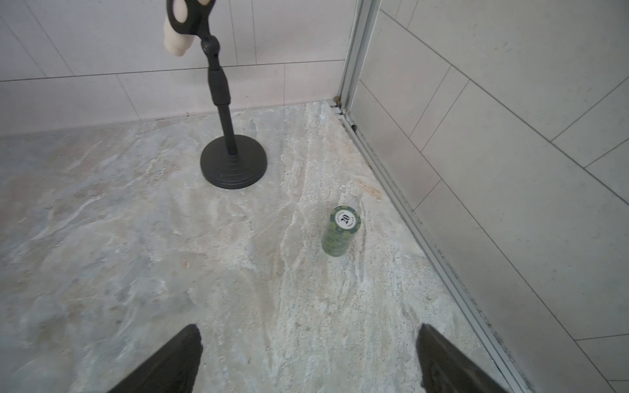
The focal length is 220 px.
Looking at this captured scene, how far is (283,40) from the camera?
16.64 inches

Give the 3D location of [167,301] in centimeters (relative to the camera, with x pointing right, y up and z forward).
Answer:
(-16.8, -10.6, 26.9)

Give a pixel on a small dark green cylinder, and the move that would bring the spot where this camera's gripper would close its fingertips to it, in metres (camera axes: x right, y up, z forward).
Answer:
(340, 231), offset (0.043, 0.024, 0.175)

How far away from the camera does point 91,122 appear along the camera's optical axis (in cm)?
41.7

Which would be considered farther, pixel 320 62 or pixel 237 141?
pixel 320 62

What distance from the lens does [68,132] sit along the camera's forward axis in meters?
0.397

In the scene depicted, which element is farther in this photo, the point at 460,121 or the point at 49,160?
the point at 49,160

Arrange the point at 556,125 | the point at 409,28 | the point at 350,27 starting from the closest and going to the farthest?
1. the point at 556,125
2. the point at 409,28
3. the point at 350,27

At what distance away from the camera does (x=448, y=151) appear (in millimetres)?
332

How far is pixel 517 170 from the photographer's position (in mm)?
257

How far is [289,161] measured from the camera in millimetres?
413

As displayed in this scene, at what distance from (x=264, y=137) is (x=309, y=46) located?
19.5 cm

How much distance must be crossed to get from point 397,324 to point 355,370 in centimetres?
7.6

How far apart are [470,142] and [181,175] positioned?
442 millimetres

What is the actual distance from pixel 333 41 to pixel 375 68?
0.335 feet

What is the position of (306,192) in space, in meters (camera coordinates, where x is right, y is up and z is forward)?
(0.003, 0.025, 0.379)

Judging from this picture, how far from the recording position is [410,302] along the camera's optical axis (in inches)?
11.73

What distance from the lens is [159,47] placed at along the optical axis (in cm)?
37.7
